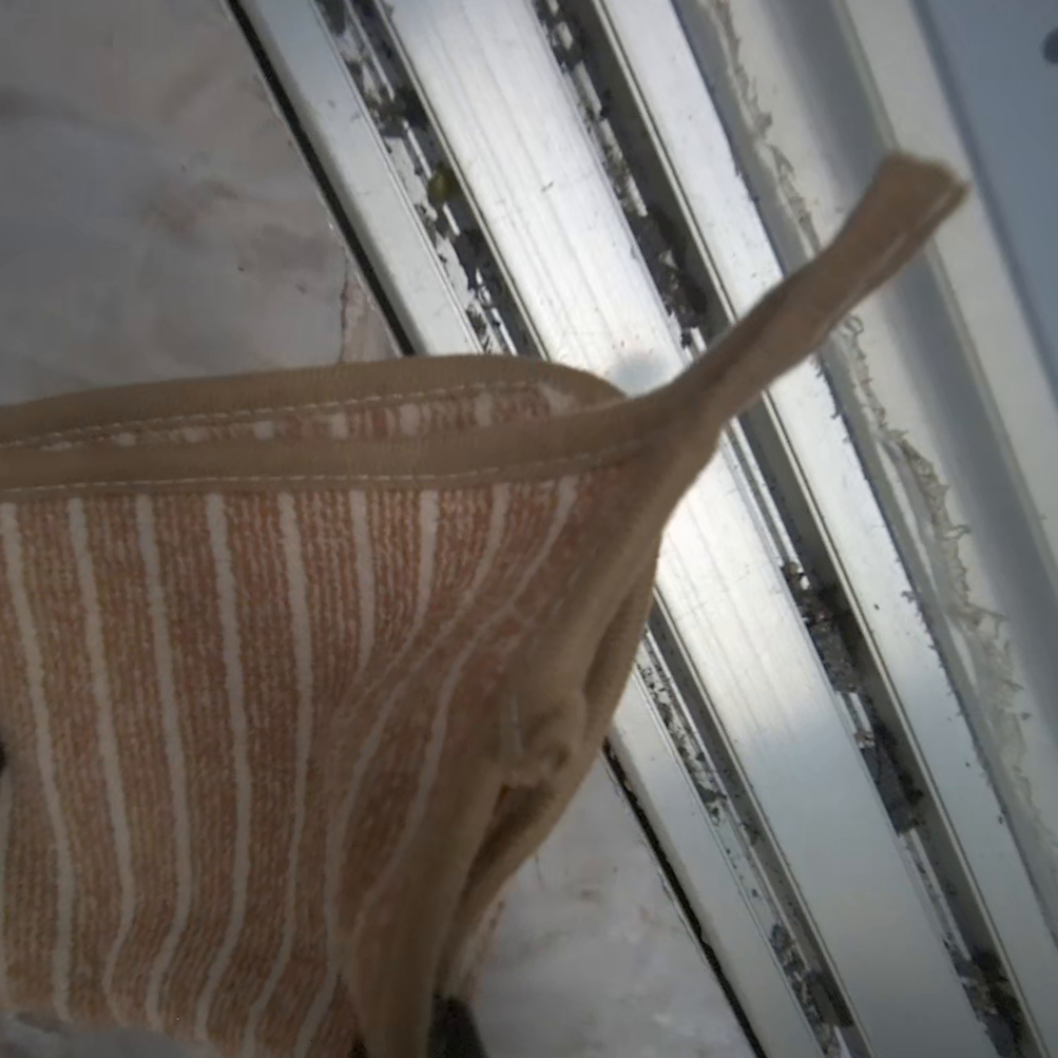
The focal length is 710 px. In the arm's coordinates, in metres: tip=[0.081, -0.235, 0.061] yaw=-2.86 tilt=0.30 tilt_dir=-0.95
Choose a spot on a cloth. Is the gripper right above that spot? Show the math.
Cloth: pixel (282, 601)
Spot straight below the gripper: (451, 840)
Error right in the picture ≈ -0.030 m
Error up in the picture ≈ 0.047 m
Picture right, in the arm's axes = (cos(yaw), sin(yaw)) = (cos(-2.86), sin(-2.86)) = (-0.961, -0.278)
Picture up, in the arm's axes = (-sin(yaw), cos(yaw)) = (0.278, -0.961)
Move = error right × picture right + error up × picture up = -0.030 × (-0.961, -0.278) + 0.047 × (0.278, -0.961) = (0.042, -0.037) m
Target = tip + move = (0.081, -0.235) + (0.042, -0.037) = (0.123, -0.272) m
Distance to move = √(0.042² + (-0.037)²) = 0.056 m
Lined up (within 0.02 m)? 0.056 ≥ 0.02, so no
